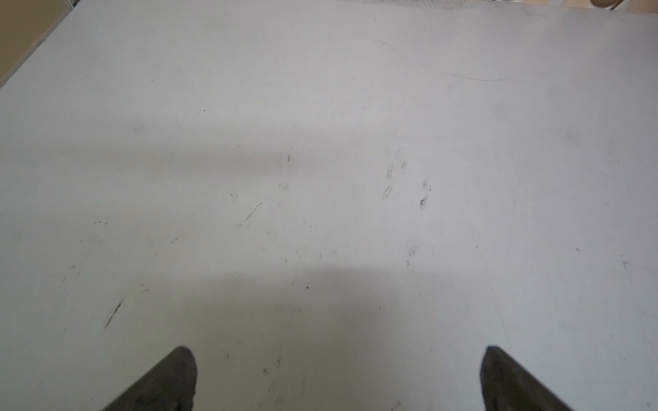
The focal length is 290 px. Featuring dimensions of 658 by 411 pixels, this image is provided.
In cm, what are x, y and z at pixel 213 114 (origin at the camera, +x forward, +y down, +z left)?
(22.4, -6.5, 8.9)

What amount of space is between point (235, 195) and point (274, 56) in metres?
0.145

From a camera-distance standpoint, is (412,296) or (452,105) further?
(452,105)

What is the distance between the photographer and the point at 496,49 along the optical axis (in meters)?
0.285

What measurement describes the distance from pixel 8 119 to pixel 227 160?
0.164 metres

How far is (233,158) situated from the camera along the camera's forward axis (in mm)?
203

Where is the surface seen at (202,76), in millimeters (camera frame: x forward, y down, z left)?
(246, -102, 106)

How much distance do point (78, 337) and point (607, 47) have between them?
49.8 cm

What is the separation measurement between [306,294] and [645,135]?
0.995 feet

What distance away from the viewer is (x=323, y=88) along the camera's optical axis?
243 mm

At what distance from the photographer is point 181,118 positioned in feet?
0.724

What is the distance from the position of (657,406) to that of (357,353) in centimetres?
14.8

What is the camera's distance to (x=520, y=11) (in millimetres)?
327

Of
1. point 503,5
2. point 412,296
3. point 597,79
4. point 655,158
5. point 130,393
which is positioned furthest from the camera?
point 503,5

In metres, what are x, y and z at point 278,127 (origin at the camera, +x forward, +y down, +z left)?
(0.220, -0.056, 0.038)

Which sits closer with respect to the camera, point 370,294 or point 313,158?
point 370,294

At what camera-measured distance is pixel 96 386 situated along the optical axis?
0.447ft

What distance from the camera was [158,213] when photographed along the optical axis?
7.09 inches

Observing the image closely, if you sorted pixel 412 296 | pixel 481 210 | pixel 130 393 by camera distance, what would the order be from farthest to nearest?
pixel 481 210
pixel 412 296
pixel 130 393

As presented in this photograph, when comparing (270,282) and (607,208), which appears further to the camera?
(607,208)

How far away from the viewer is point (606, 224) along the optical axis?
186 millimetres

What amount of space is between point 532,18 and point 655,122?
0.166 meters

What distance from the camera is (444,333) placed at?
0.492 feet
